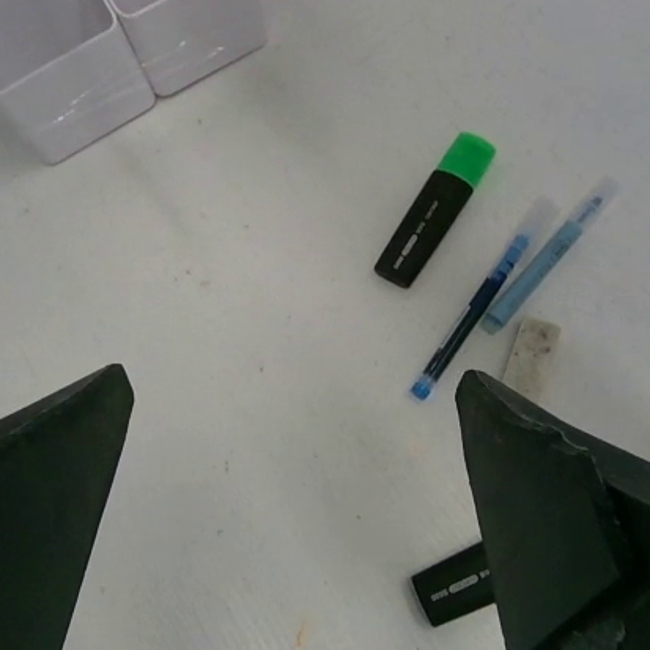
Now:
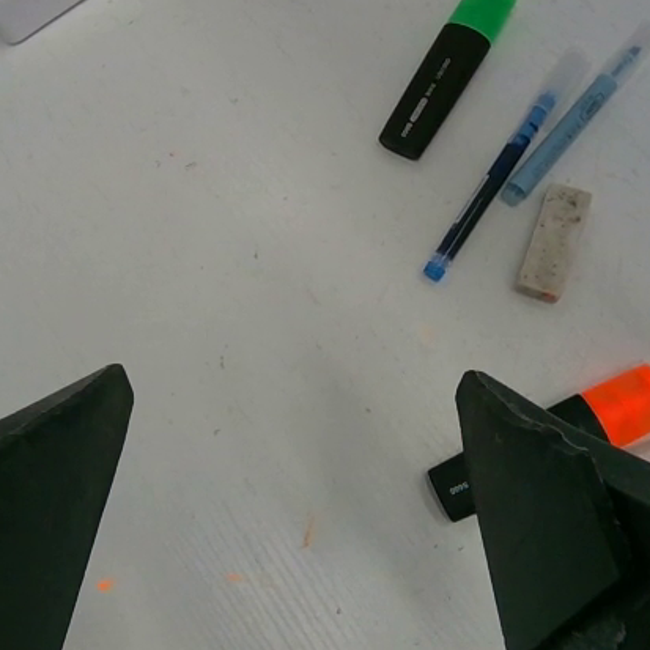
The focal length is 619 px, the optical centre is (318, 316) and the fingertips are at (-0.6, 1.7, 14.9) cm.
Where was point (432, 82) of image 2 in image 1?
[421, 221]
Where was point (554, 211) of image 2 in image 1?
[527, 342]
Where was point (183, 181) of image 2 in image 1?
[197, 297]
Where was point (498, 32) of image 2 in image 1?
[479, 179]
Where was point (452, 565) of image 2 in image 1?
out of view
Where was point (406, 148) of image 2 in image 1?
[398, 277]
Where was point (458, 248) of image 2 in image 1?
[442, 371]
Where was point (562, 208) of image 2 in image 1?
[534, 339]
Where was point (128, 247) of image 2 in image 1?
[144, 355]
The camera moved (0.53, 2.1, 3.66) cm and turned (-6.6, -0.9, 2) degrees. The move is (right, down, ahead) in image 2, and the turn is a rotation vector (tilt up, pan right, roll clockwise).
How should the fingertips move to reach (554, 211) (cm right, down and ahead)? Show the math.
Match in image 1: (527, 342)
Lens distortion: small
Corrected for the turn = (527, 342) rotated by (6.6, 0.9, -2) degrees = (538, 263)
Disparity in y = 263 - 211 = 52 px
Pixels from centre = 263 - 316 = -53 px
Depth = (focal length * move down - pixels from centre * move ahead) / disparity = (619 * 2.1 - (-53) * 3.66) / 52 = (1299.9 - (-193.98)) / 52 = 1493.88 / 52 = 28.7 cm
Right of the camera = (x - centre x) * depth / focal length = (554 - 318) * 28.7 / 619 = 10.9 cm
Down from the camera = (y - centre y) * depth / focal length = (211 - 316) * 28.7 / 619 = -4.9 cm
From the fingertips = (right, down, depth) - fingertips = (10.9, -4.9, 28.7) - (-0.6, 1.7, 14.9) = (11.5, -6.6, 13.8) cm
Is that point where the fingertips would close? no
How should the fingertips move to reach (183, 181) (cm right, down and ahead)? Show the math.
Match in image 1: (197, 297)
Lens distortion: small
Corrected for the turn = (197, 297) rotated by (6.6, 0.9, -2) degrees = (204, 229)
Disparity in y = 229 - 181 = 48 px
Pixels from centre = 229 - 316 = -87 px
Depth = (focal length * move down - pixels from centre * move ahead) / disparity = (619 * 2.1 - (-87) * 3.66) / 48 = (1299.9 - (-318.42)) / 48 = 1618.32 / 48 = 33.7 cm
Right of the camera = (x - centre x) * depth / focal length = (183 - 318) * 33.7 / 619 = -7.3 cm
Down from the camera = (y - centre y) * depth / focal length = (181 - 316) * 33.7 / 619 = -7.3 cm
From the fingertips = (right, down, depth) - fingertips = (-7.3, -7.3, 33.7) - (-0.6, 1.7, 14.9) = (-6.7, -9.0, 18.8) cm
Is that point where the fingertips would close? no
